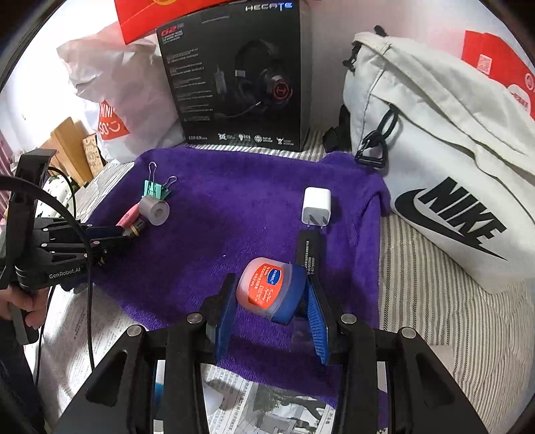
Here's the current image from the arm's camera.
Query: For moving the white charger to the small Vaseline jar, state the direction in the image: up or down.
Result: down
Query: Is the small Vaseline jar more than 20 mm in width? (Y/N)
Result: Y
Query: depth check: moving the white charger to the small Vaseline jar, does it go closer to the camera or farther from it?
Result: closer
